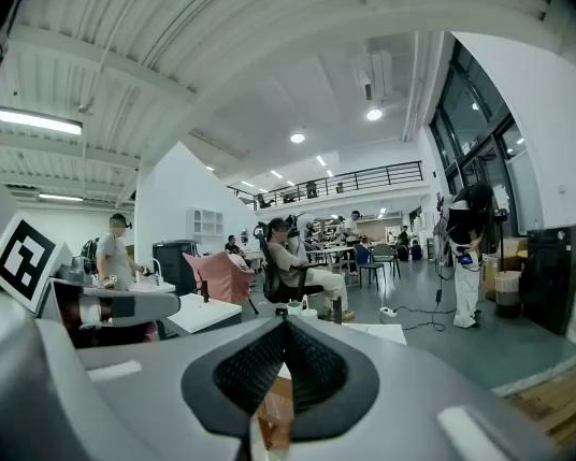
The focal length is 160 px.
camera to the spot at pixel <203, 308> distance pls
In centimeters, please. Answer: 102.4 cm
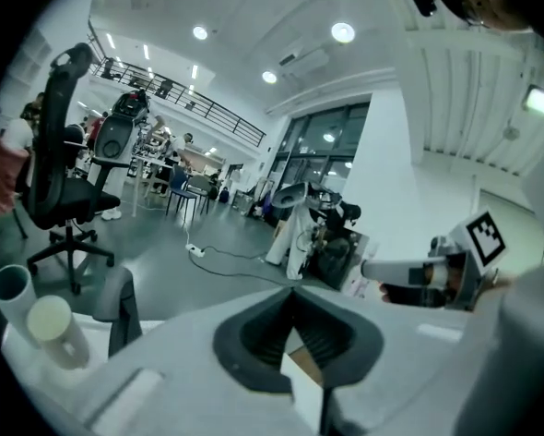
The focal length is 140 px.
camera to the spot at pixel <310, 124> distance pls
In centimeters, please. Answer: 427.6 cm
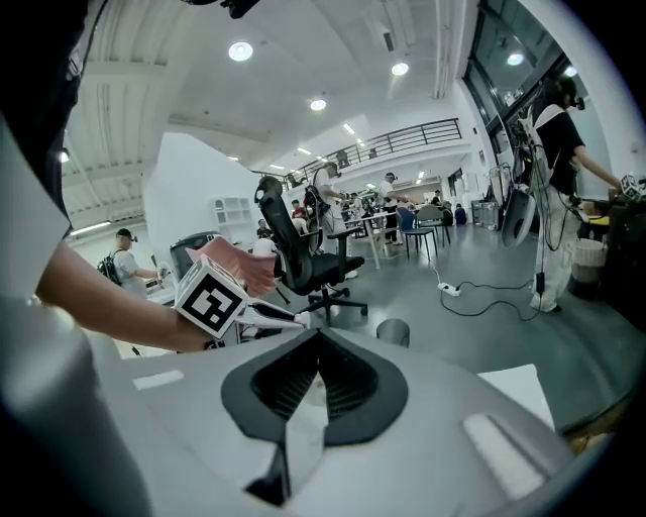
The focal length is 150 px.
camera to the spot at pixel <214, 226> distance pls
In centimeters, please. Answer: 284.5 cm
